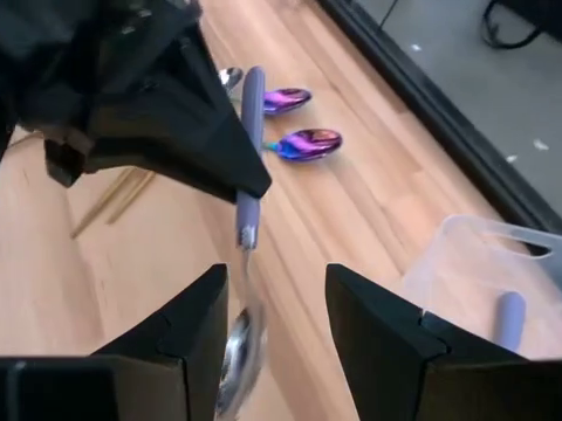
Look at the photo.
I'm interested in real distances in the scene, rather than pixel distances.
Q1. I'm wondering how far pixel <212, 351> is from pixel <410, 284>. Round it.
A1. approx. 31 cm

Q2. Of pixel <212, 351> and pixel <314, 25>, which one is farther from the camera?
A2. pixel <314, 25>

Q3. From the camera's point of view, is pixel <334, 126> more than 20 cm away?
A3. yes

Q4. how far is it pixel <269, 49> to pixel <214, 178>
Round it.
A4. approx. 38 cm

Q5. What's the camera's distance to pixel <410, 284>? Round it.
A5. approx. 35 cm

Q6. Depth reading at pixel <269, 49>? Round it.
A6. approx. 50 cm

